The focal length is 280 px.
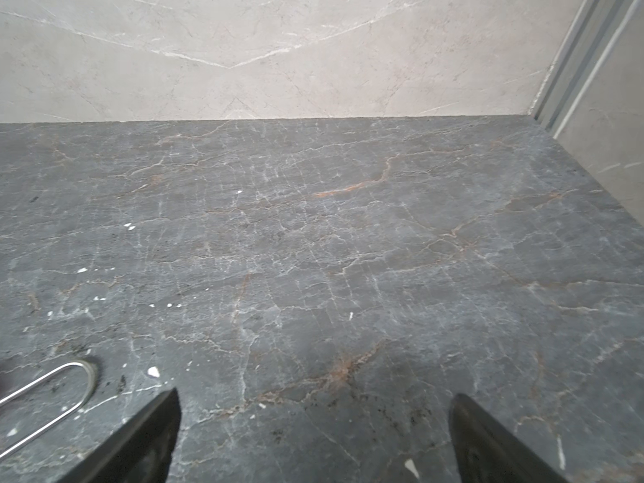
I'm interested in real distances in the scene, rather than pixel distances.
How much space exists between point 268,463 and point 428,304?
14.0 centimetres

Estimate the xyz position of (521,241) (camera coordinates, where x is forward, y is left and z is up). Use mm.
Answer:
(250, -173, 0)

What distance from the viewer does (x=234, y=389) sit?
17.3 cm

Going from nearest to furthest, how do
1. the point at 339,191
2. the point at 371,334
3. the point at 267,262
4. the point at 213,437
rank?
the point at 213,437, the point at 371,334, the point at 267,262, the point at 339,191

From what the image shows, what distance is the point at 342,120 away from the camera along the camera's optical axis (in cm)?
40.3

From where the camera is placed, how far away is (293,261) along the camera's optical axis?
0.238 metres

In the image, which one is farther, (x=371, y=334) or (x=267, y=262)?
(x=267, y=262)

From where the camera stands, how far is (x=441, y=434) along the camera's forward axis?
15.7cm

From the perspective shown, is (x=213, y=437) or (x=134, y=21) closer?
(x=213, y=437)

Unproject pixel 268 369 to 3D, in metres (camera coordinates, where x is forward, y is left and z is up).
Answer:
(0.180, 0.035, -0.077)

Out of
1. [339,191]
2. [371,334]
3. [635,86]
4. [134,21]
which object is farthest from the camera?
[134,21]

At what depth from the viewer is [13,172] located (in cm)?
33.4

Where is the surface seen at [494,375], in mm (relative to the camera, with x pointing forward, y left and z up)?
(177, -107, -78)

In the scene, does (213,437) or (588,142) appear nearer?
(213,437)

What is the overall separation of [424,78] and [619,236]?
0.275 meters

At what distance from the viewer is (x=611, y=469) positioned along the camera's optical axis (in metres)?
0.147

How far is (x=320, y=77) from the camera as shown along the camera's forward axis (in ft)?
1.293

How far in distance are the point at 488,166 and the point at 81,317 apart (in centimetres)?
40.7

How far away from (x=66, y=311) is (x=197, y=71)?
32.7cm

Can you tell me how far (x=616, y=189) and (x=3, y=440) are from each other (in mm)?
574

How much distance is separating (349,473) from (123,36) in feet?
1.661

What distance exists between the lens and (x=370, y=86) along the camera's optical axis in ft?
1.315

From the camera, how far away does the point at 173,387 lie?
0.173 metres
